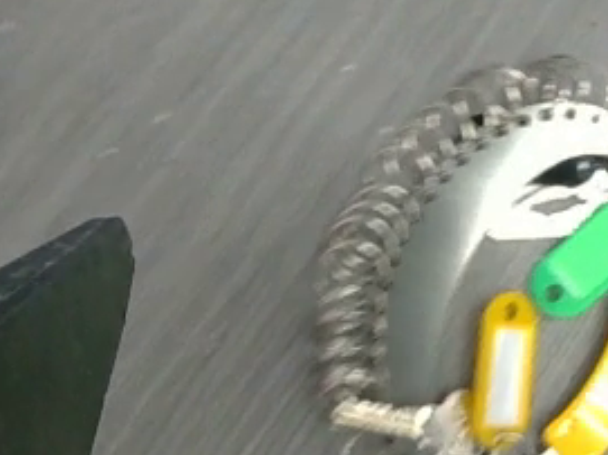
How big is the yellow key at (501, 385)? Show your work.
Physical size ≈ 4.7 cm
Endpoints: (497, 447), (509, 293)
Apparent size = √((509 − 497)² + (447 − 293)²) = 154 px
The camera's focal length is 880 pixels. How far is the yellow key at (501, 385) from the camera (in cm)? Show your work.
Distance = focal length × physical size ÷ apparent size = 880 × 4.7 ÷ 154 = 26.9 cm
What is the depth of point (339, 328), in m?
0.281
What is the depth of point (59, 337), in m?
0.118
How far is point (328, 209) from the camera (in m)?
0.289
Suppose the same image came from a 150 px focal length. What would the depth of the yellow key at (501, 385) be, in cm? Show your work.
Distance = focal length × physical size ÷ apparent size = 150 × 4.7 ÷ 154 = 4.6 cm
